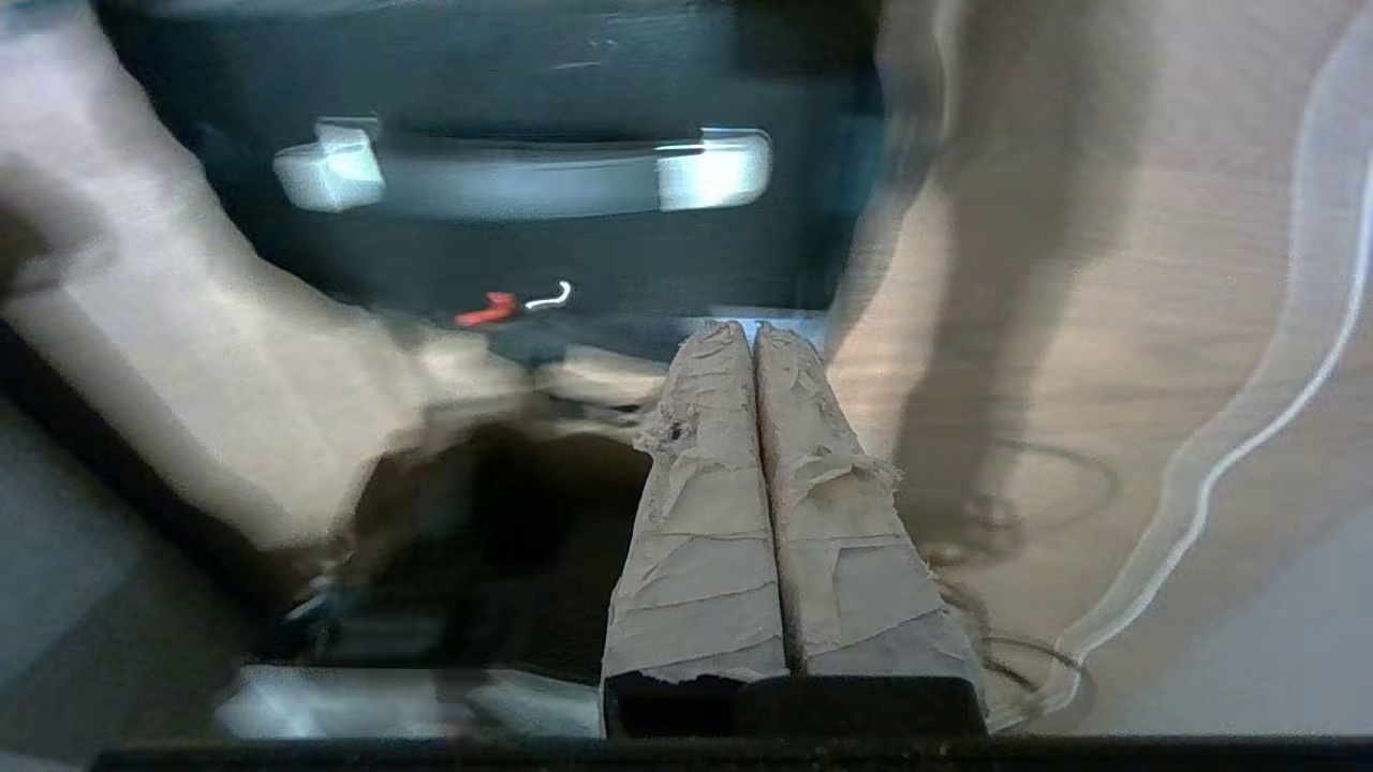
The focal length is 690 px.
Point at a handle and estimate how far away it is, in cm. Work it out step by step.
Position in the image: (422, 178)
Opposite edges: (273, 166), (769, 178)
Span in pixels = √((769 − 273)² + (178 − 166)²) = 496 px
Physical span ≈ 22.2 cm
Distance from the camera = focal length × physical span / span in pixels = 690 × 22.2 / 496 = 30.9 cm
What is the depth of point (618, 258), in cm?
33.1
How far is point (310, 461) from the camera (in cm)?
73.4
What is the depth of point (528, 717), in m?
0.499
